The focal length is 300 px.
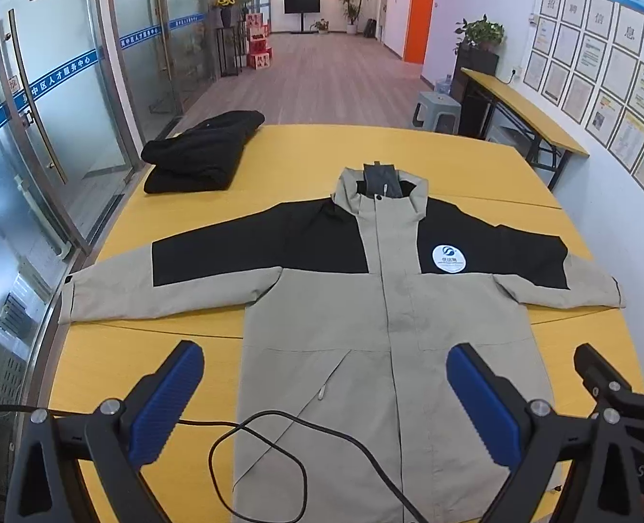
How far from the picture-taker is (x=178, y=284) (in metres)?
0.525

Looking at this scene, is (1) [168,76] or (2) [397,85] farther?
(2) [397,85]

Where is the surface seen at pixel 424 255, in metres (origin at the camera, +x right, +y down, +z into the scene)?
(0.211, -0.011, 0.587)

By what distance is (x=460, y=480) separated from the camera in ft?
1.010

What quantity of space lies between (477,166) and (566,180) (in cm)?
130.2

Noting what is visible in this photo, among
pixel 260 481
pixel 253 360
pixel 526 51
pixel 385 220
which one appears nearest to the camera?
pixel 260 481

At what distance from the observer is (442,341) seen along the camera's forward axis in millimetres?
465

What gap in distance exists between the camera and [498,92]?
1647 millimetres

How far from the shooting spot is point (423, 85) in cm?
369.8

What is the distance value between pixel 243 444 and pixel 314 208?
1.615 ft

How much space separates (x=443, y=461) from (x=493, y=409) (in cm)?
38.0

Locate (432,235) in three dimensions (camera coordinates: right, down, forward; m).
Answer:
(0.244, -0.057, 0.622)

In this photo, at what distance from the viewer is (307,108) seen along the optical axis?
2.878m

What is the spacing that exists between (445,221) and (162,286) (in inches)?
24.78

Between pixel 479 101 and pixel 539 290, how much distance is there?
2474 millimetres

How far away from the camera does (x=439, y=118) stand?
80.85 inches

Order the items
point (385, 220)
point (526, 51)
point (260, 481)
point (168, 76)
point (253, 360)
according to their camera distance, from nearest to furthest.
point (260, 481) < point (253, 360) < point (385, 220) < point (526, 51) < point (168, 76)

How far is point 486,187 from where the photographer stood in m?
0.777

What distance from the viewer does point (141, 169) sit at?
2.160 m

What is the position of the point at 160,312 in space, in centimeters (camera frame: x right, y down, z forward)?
(-30.0, 9.6, 48.6)

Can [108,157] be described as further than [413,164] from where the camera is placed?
Yes

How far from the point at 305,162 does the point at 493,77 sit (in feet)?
8.184

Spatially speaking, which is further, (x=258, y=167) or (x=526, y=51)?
(x=526, y=51)
